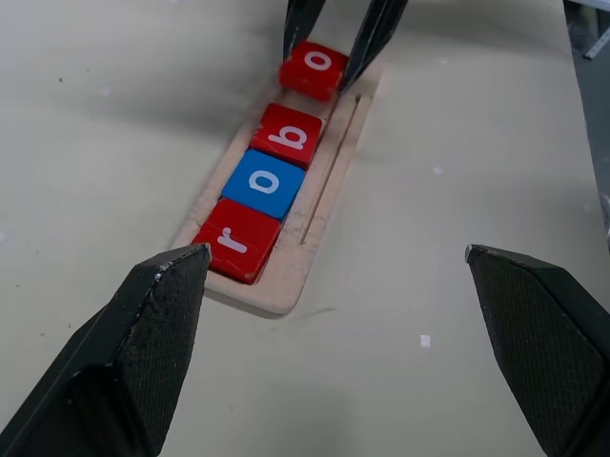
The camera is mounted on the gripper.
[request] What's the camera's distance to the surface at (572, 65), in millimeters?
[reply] 256 mm
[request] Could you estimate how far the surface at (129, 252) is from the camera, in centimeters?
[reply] 14.9 cm
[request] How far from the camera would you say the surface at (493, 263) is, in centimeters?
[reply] 8.8 cm
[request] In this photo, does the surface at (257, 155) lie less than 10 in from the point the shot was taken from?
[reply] Yes
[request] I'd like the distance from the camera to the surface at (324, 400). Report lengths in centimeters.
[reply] 13.5 cm
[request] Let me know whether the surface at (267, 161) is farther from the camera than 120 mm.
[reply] Yes
